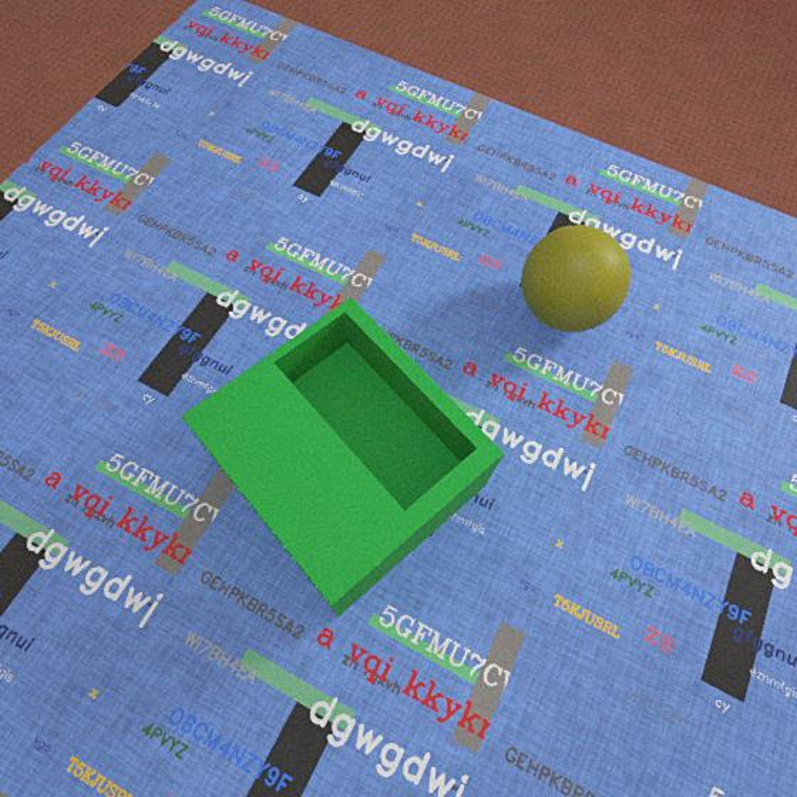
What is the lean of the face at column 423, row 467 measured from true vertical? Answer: approx. 90°
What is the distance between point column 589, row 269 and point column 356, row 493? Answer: approx. 18.8 cm
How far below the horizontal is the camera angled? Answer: approx. 66°
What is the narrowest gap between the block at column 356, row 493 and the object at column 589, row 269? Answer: approx. 9.5 cm
